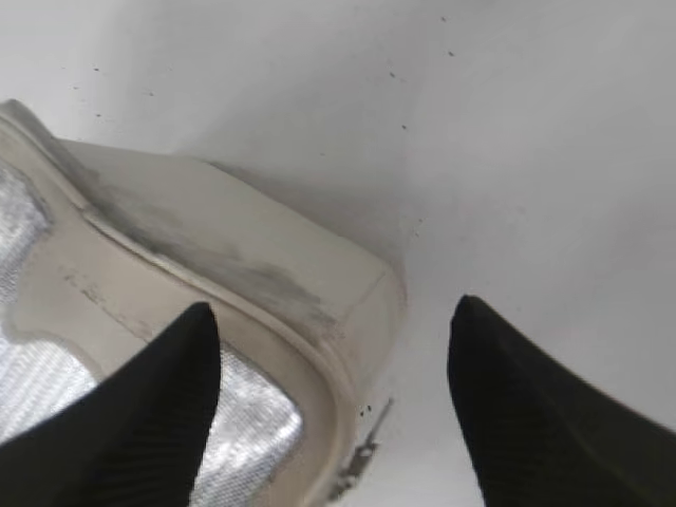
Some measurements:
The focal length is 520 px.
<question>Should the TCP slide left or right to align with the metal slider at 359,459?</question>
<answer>It's right for the metal slider at 359,459.</answer>
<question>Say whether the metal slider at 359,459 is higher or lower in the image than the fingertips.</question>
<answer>In the image, the metal slider at 359,459 appears lower than the fingertips.</answer>
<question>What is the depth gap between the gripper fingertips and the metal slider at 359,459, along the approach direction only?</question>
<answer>About 4.4 in, forward only.</answer>
